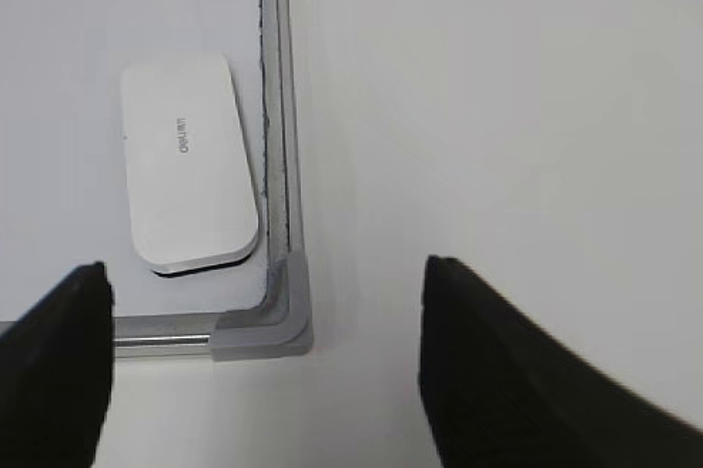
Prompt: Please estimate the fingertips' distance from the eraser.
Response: 10.1 inches.

